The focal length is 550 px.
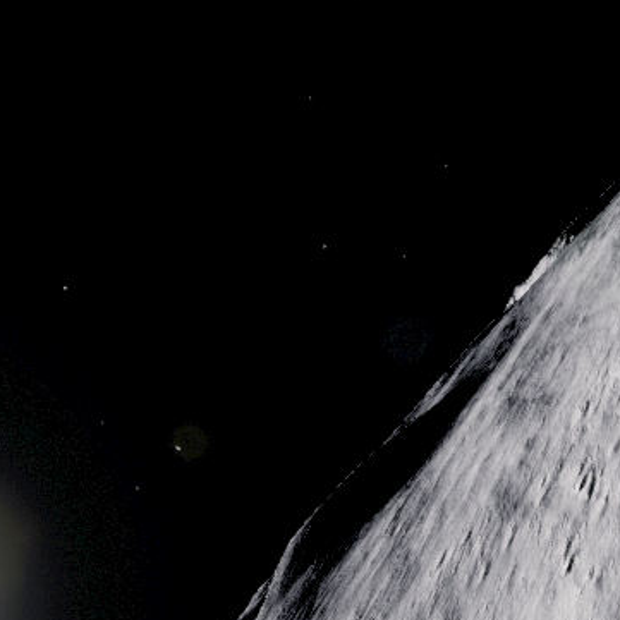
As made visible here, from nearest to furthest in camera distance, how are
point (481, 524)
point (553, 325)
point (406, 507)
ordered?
point (481, 524)
point (553, 325)
point (406, 507)

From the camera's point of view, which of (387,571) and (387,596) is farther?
(387,571)

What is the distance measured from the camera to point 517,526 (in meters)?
23.9

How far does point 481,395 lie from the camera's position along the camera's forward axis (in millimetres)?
72783

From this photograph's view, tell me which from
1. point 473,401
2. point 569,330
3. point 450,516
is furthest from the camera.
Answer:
point 473,401

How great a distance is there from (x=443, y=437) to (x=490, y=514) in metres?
47.6

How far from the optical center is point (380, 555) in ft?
167

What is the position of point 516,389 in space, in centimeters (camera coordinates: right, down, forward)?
(1703, 692, 4587)

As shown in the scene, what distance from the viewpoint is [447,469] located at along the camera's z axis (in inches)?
1954

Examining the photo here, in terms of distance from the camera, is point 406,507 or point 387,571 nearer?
point 387,571

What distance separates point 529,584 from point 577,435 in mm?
7685

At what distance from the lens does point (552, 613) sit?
16.0 m

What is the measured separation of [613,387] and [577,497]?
608 centimetres

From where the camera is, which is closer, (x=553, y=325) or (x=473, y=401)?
(x=553, y=325)

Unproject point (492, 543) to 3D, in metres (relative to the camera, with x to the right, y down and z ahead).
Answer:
(8.89, 11.51, 25.71)

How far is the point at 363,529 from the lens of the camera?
7358 centimetres

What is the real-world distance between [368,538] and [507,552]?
4588cm

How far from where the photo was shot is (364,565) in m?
54.9

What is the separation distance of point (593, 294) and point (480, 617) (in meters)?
29.2

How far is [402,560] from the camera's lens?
41056 mm

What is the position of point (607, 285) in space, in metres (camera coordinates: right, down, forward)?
(20.68, -1.23, 40.20)

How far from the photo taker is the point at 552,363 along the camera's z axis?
39.6m

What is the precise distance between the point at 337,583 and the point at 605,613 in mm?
53643
